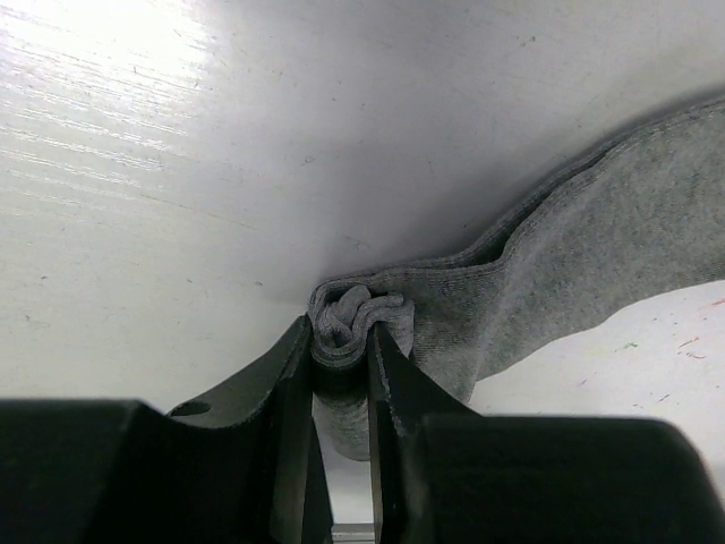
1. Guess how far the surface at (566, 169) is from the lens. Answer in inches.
5 in
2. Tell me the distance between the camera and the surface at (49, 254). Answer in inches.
5 in
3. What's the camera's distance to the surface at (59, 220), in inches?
5 in
